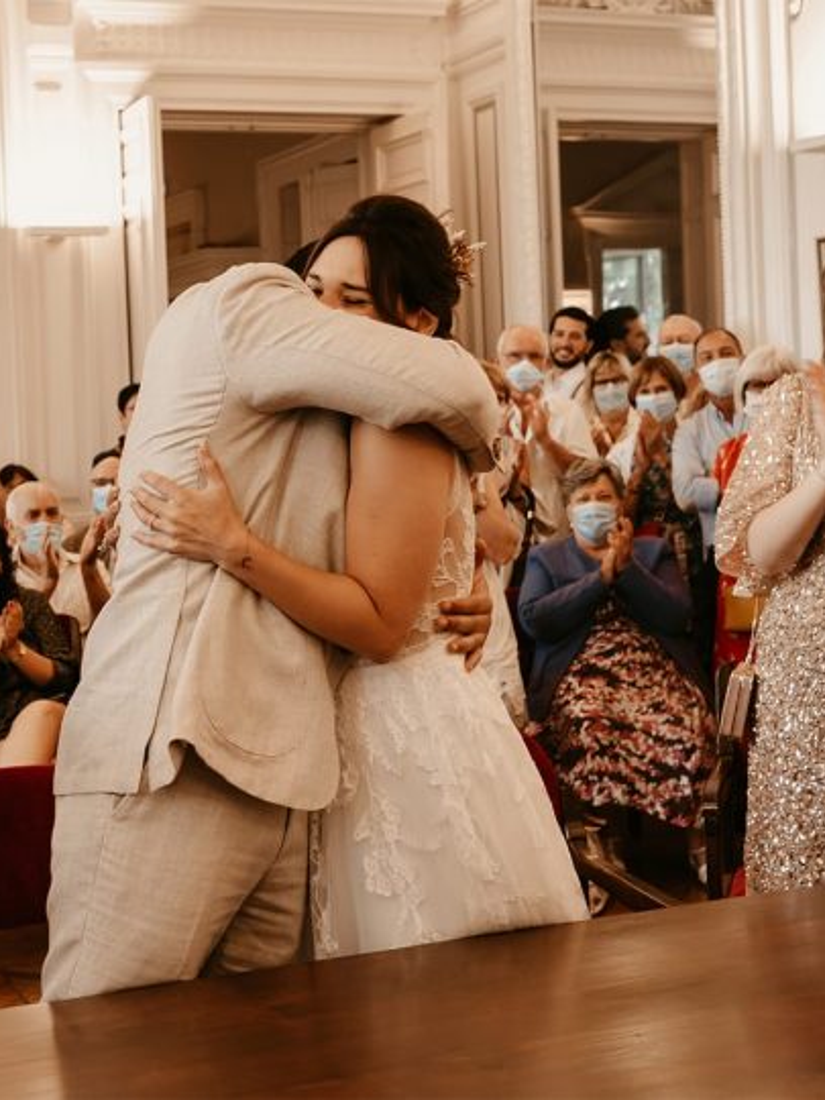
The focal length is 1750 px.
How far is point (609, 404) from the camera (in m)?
6.566
